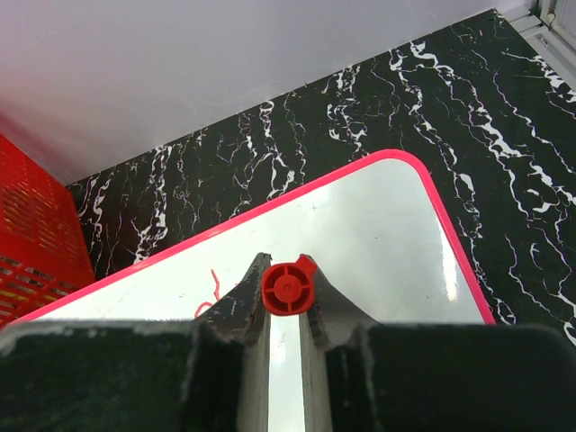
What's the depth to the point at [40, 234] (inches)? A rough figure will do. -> Depth: 19 in.
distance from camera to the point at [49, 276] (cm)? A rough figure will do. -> Estimated at 47 cm.
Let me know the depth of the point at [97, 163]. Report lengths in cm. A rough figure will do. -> 67 cm from the camera.
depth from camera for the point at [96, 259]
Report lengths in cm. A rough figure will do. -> It's roughly 56 cm from the lens.
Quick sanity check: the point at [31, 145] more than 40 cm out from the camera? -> yes
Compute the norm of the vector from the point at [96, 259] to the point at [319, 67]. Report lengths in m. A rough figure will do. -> The distance is about 0.48 m.
